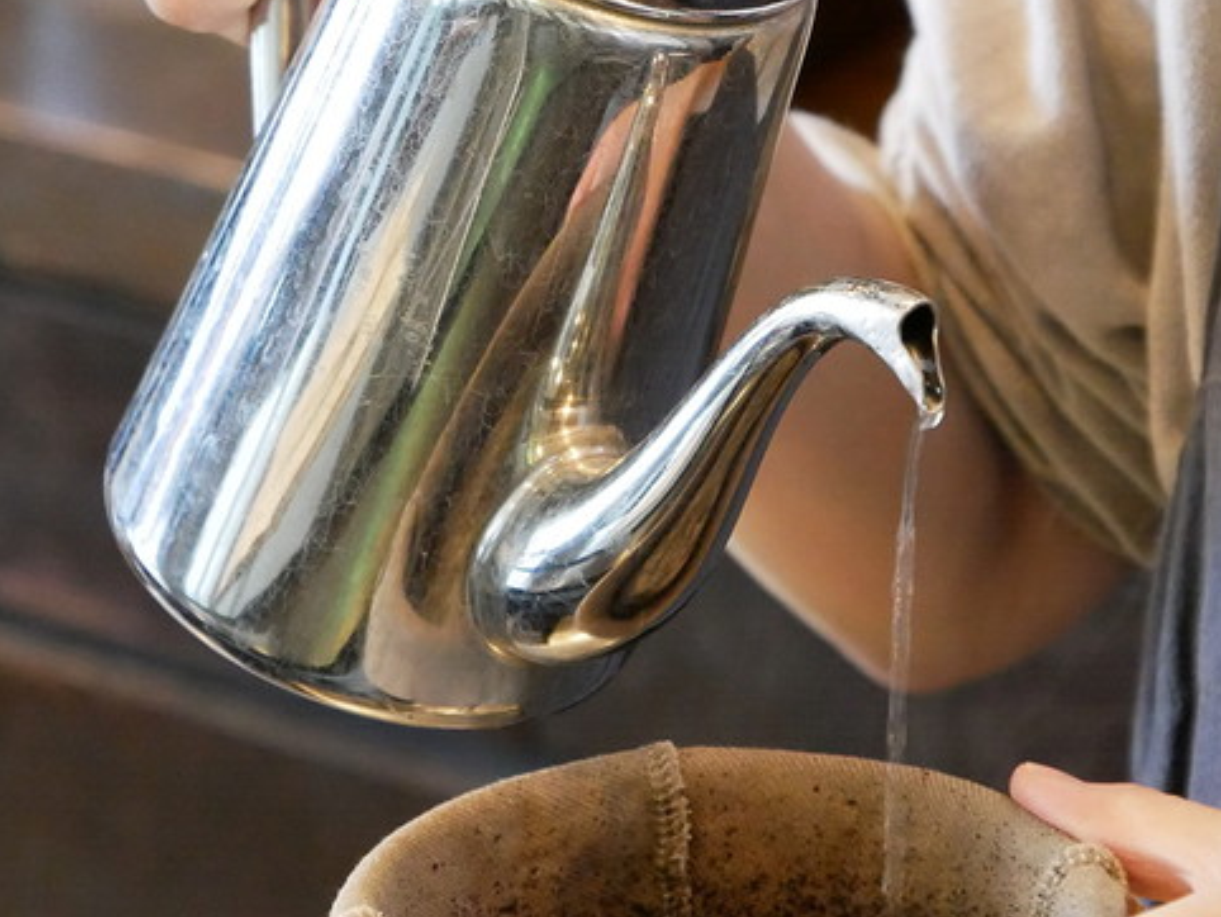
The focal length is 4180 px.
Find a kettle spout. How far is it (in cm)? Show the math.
Pixel: (675, 480)
Edge pixels: (487, 637), (913, 292)
Span in pixels = sqrt((913 - 487)**2 + (637 - 292)**2) = 548 px
Actual span ~ 9.3 cm
Distance = focal length * actual span / span in pixels = 4180 * 9.3 / 548 = 70.9 cm
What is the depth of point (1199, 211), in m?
0.891
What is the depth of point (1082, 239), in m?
0.920
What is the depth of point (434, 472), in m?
0.721
